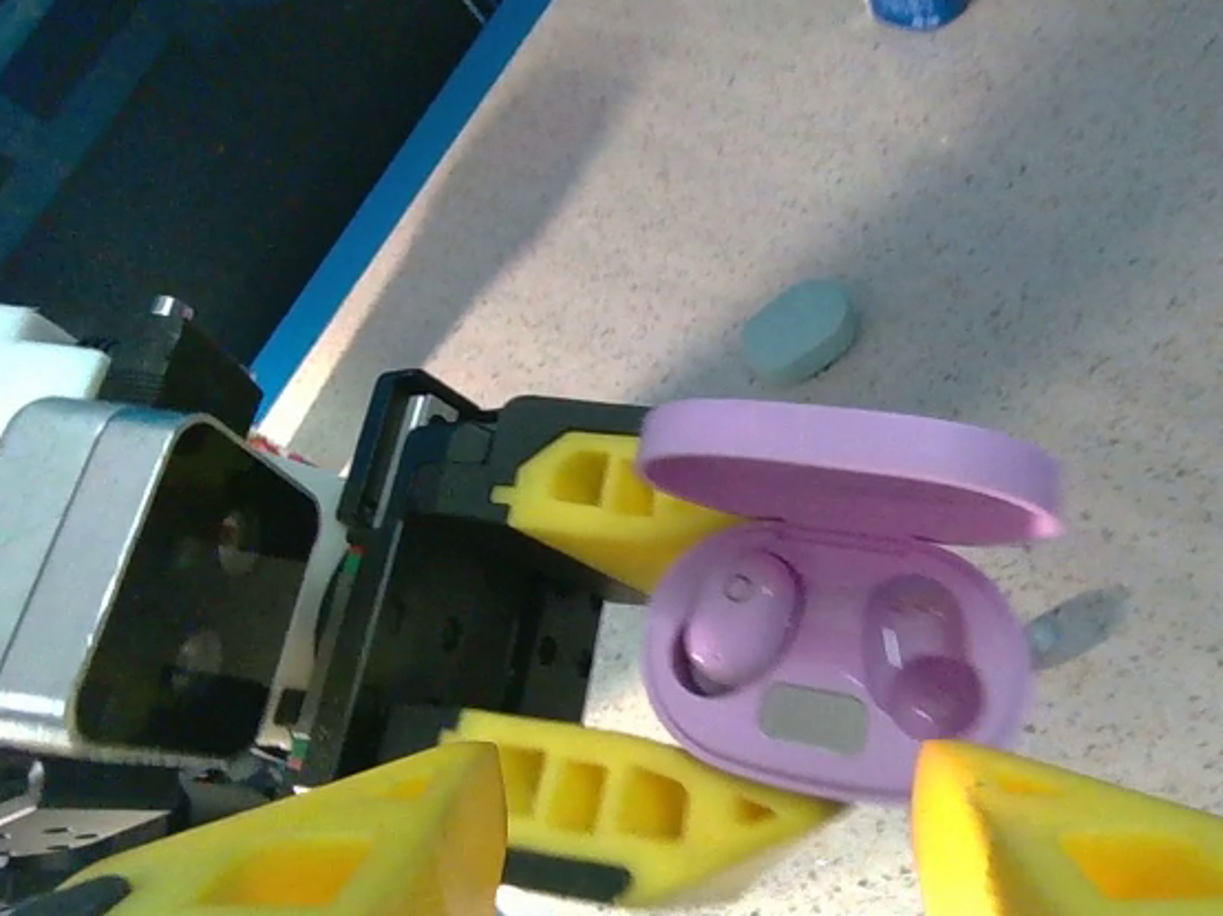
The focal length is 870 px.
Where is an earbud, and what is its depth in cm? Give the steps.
Position in the image: (742, 616)
Edge pixels: (705, 694), (774, 555)
Apparent span = sqrt((774 - 705)^2 + (694 - 555)^2) = 155 px
Actual span: about 2.4 cm
Distance from the camera = focal length * actual span / apparent span = 870 * 2.4 / 155 = 13.5 cm
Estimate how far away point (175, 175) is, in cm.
60.7
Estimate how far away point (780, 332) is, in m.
0.436
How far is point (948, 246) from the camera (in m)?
0.439
